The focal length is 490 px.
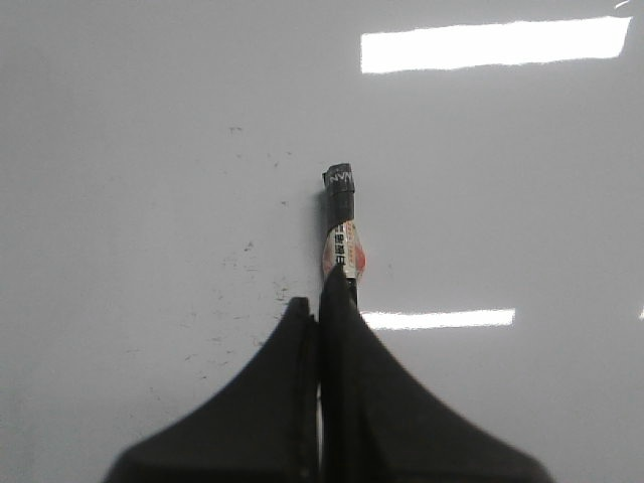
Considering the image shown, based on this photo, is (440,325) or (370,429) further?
(440,325)

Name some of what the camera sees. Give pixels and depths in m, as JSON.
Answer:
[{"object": "black marker", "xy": [341, 229], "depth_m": 0.329}]

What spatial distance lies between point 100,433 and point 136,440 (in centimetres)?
2.4

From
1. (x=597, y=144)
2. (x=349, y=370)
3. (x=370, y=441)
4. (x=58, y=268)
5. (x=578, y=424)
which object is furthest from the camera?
(x=597, y=144)

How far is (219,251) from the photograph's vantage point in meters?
0.352

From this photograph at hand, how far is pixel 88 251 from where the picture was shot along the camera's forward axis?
35.1 cm

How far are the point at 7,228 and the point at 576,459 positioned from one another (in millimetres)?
415

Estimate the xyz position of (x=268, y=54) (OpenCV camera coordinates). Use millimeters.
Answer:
(-43, -129, 388)

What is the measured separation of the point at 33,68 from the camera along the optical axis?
38.3cm

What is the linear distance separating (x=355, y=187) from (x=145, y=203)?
6.06 inches

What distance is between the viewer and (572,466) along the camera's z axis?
0.317m

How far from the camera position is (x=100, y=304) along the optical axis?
0.342m

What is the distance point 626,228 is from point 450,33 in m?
0.197

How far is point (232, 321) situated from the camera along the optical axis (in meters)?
0.340

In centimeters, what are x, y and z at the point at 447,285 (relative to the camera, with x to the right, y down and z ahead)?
(8.7, 4.6, 34.8)

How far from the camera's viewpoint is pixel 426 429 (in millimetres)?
67

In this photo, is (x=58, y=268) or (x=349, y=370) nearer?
(x=349, y=370)

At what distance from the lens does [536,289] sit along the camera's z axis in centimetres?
34.7
